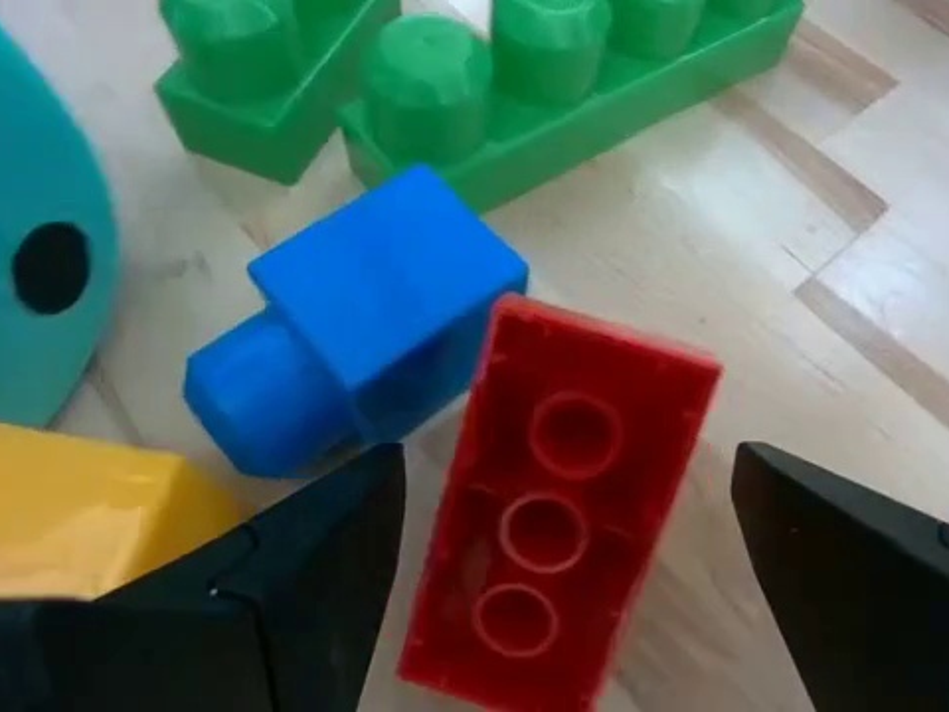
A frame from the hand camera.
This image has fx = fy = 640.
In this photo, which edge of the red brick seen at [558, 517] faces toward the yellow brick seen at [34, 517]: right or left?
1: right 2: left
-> 2: left
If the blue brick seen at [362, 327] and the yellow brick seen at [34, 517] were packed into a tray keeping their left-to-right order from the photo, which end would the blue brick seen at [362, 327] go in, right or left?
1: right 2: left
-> 1: right
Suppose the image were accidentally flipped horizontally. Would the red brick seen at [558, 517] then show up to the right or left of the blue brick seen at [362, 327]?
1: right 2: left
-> 2: left
